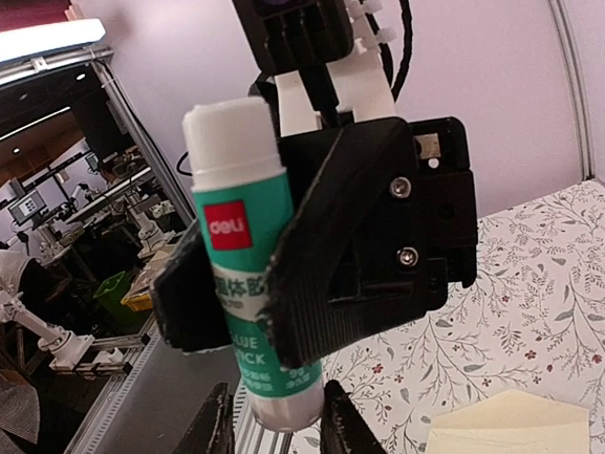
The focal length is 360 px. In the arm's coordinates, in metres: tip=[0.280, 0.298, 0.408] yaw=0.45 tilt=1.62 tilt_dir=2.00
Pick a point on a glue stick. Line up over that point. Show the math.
Glue stick: at (240, 180)
Going straight down, the gripper lands at: (275, 395)
Error right in the image ≈ 0.022 m, ignoring height (the point only appears left of the landing spot because of the viewpoint)
Error up in the image ≈ -0.007 m, ignoring height (the point only appears above the landing spot because of the viewpoint)
Image right, in the arm's axes = (cos(yaw), sin(yaw)) = (cos(0.45), sin(0.45)) = (0.900, 0.435)
Image up, in the arm's axes = (-sin(yaw), cos(yaw)) = (-0.435, 0.900)
Move = error right · image right + error up · image up = 0.022 · (0.900, 0.435) + (-0.007) · (-0.435, 0.900) = (0.023, 0.003) m
Target = tip + move = (0.280, 0.298) + (0.023, 0.003) = (0.303, 0.301) m
Distance to move = √(0.023² + 0.003²) = 0.023 m
Already lined up (within 0.02 m)? 0.023 ≥ 0.02, so no
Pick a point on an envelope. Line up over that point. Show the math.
Envelope: at (515, 429)
Going straight down, the gripper lands at: (275, 395)
Error right in the image ≈ 0.150 m
Error up in the image ≈ 0.125 m, ignoring height (the point only appears below the landing spot because of the viewpoint)
Image right, in the arm's axes = (cos(yaw), sin(yaw)) = (cos(0.45), sin(0.45)) = (0.900, 0.435)
Image up, in the arm's axes = (-sin(yaw), cos(yaw)) = (-0.435, 0.900)
Move = error right · image right + error up · image up = 0.150 · (0.900, 0.435) + 0.125 · (-0.435, 0.900) = (0.081, 0.178) m
Target = tip + move = (0.280, 0.298) + (0.081, 0.178) = (0.361, 0.476) m
Distance to move = √(0.081² + 0.178²) = 0.196 m
Already lined up (within 0.02 m)? 0.196 ≥ 0.02, so no
